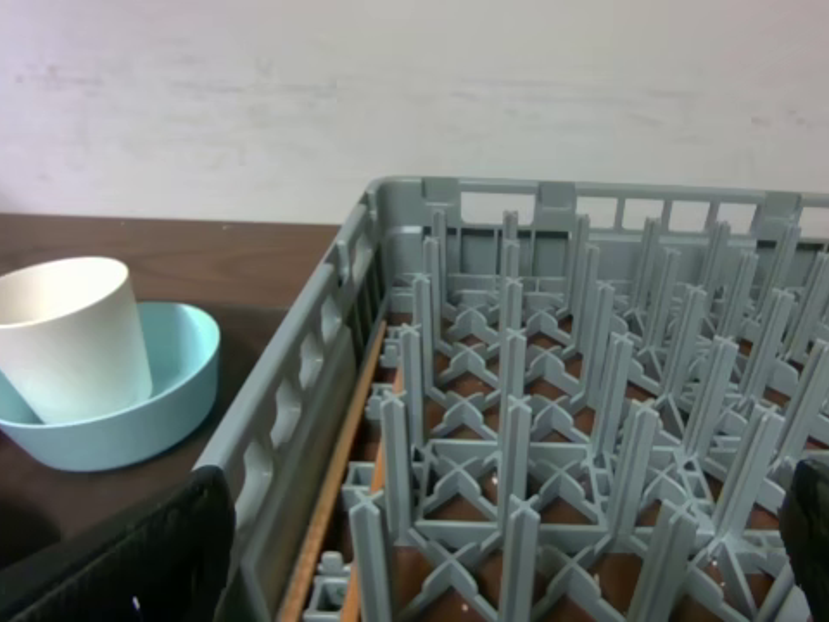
How far is the cup at pixel 78,344 from the end of the gripper fingers in m?
approx 0.283 m

